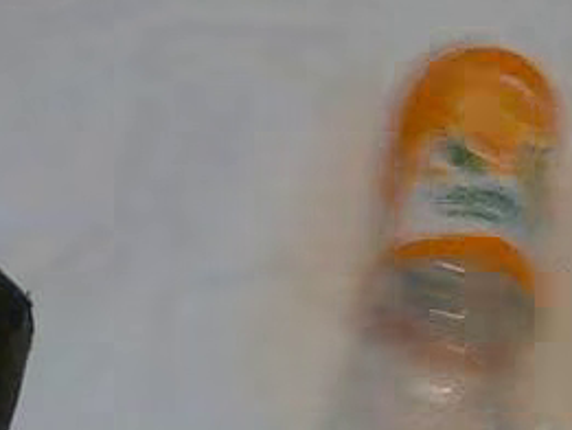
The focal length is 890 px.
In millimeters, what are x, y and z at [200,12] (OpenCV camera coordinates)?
(-38, -90, 396)

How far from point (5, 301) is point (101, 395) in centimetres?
19.9

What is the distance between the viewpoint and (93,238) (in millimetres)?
324

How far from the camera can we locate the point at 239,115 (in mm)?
359

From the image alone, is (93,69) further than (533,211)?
Yes

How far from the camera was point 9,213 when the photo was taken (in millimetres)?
330

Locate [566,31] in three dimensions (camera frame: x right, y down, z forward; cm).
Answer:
(12.3, -8.0, 39.7)

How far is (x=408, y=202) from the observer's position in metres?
0.286

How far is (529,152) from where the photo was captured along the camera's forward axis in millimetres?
293

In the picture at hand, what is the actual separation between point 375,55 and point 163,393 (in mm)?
175

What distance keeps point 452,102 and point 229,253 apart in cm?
9.4

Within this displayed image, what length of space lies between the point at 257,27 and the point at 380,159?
0.296ft

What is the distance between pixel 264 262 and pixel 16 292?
0.706 ft

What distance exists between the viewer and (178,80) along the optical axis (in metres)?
0.371

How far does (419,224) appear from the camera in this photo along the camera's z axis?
27.7 cm

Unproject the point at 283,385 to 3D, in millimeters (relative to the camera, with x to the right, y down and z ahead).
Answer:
(-1, 55, 288)

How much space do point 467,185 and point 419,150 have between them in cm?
2.3

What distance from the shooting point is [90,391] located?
29.0cm

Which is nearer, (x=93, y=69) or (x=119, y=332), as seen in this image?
(x=119, y=332)

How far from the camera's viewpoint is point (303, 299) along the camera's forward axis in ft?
1.006
